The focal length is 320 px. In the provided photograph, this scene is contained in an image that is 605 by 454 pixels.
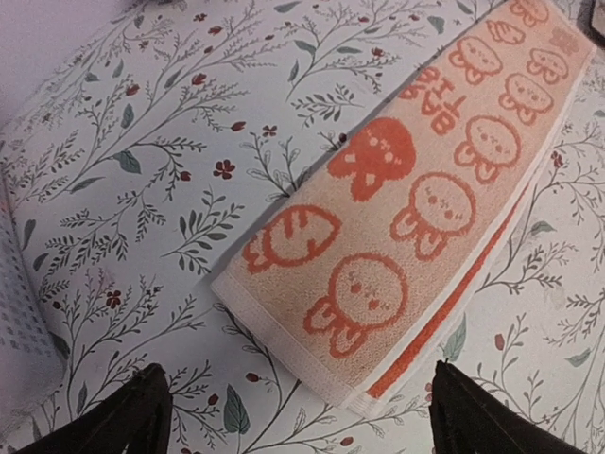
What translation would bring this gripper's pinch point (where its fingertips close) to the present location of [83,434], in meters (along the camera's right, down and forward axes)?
(-0.049, -0.004, -0.043)

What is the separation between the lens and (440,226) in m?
0.199

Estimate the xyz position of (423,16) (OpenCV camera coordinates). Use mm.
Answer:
(131, -218, 277)

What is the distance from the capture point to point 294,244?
0.189 metres

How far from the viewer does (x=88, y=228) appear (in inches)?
8.95

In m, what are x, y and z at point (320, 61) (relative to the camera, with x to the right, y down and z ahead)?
(0.019, -0.141, 0.260)

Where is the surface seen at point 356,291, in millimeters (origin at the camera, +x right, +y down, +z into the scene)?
(34, 42, 189)

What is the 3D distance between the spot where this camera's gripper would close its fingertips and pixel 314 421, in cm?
10.4

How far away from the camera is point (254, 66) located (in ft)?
0.869

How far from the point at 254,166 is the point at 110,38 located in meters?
0.296

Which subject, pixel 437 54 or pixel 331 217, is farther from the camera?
pixel 437 54

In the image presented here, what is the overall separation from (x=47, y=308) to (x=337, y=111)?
0.291 m

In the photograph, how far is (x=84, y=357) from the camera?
193 mm

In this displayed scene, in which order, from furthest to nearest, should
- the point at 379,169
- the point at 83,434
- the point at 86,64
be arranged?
1. the point at 86,64
2. the point at 379,169
3. the point at 83,434

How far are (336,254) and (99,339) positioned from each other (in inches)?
7.20

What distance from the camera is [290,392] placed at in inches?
7.02

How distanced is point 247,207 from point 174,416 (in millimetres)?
153

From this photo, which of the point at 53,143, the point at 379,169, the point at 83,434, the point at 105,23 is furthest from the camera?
the point at 105,23

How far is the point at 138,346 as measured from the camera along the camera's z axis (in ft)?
0.636

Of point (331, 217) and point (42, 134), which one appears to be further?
point (42, 134)

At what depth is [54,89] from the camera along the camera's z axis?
0.297 metres

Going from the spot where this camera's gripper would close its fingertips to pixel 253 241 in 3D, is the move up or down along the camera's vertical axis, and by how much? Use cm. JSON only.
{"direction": "up", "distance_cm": 4.0}

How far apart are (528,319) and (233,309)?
195 millimetres

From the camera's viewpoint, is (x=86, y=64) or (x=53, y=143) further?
(x=86, y=64)

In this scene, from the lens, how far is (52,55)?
11.67 inches

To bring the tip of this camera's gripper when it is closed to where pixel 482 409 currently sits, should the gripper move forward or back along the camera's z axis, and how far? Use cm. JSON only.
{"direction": "back", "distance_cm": 3.2}

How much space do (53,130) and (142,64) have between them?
123mm
